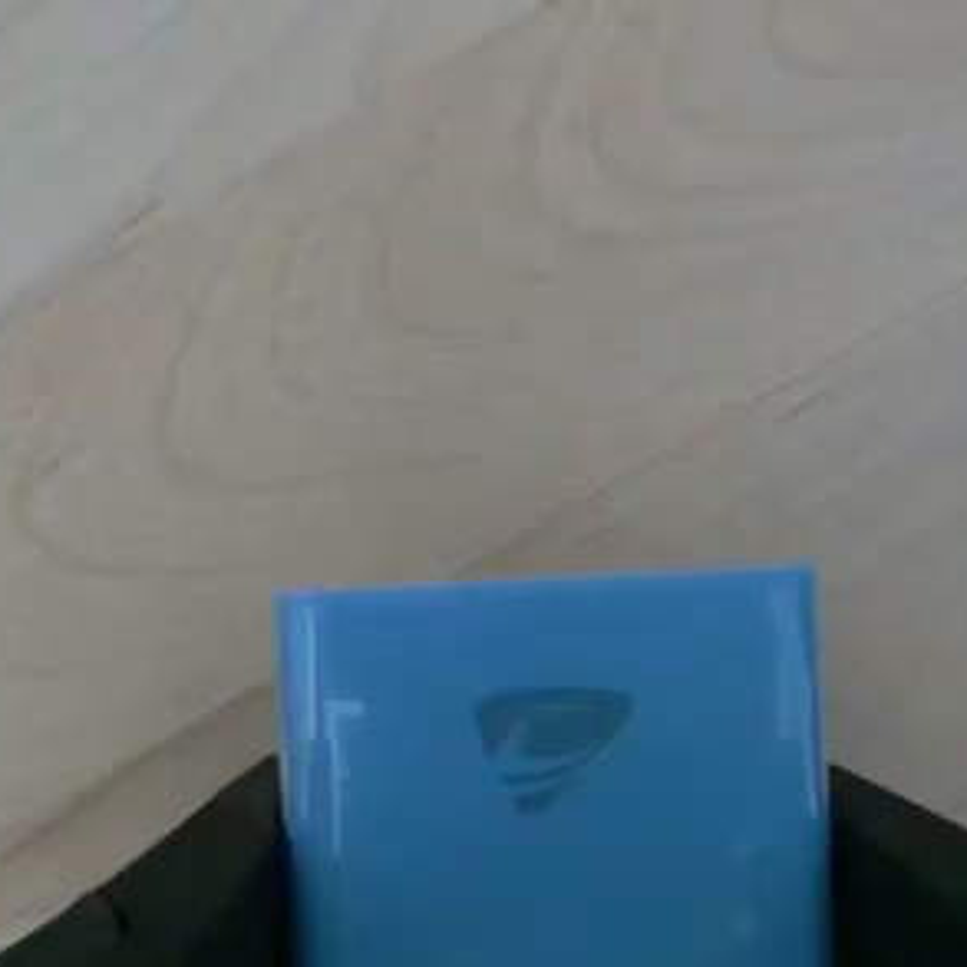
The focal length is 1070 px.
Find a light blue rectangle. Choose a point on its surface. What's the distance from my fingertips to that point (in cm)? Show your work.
Where the fingertips would meet: at (536, 792), depth: about 11.0 cm
Light blue rectangle: at (556, 764), depth: about 8.1 cm
Ahead = object depth - fingertip depth = 8.1 - 11.0 = -2.9 cm
Right of the fingertips: about -0.1 cm
Down from the fingertips: about -0.7 cm
Total distance = sqrt(ahead^2 + right^2 + down^2) = sqrt((-2.9)^2 + (-0.1)^2 + (-0.7)^2) = 3.0 cm
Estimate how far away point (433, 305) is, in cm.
10.6
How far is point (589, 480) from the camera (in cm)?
10.6
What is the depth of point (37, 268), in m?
0.107
